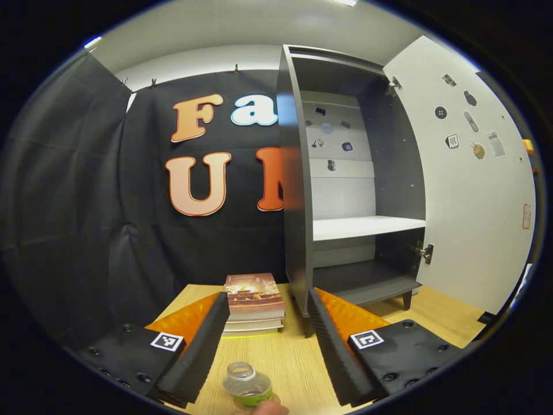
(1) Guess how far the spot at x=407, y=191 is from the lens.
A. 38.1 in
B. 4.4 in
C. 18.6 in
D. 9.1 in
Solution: C. 18.6 in
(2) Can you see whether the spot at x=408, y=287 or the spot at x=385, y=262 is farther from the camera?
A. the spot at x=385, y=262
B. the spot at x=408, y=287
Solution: A. the spot at x=385, y=262
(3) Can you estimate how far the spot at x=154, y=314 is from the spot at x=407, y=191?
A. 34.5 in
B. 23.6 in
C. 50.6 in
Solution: C. 50.6 in
